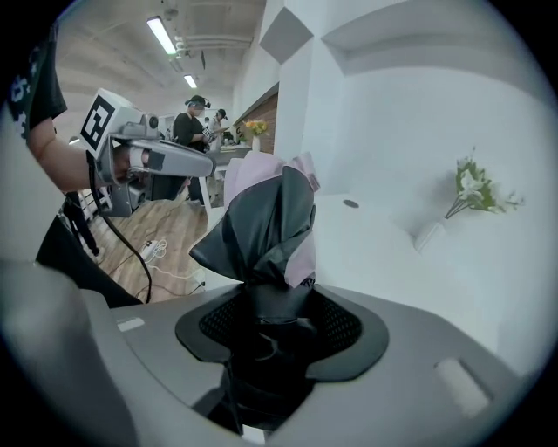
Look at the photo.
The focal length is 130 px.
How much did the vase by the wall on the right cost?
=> I can't tell its price from the photo.
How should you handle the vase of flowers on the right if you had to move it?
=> Grip the vase gently and keep it upright.
what's the real distance the point at (266, 223) to pixel (373, 210)
(in centimetres) Return JSON.
=> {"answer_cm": 52.3}
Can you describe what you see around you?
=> I'm looking over a white table beside a white wall, with a folded black and pink item right in front of my gripper and white flowers in a vase to the right. On the left, someone is holding a device with a black and white square marker on it. Further back, more people are standing in a room with a wood-look floor and ceiling lights.
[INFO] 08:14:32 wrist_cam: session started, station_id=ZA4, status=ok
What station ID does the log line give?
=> ZA4
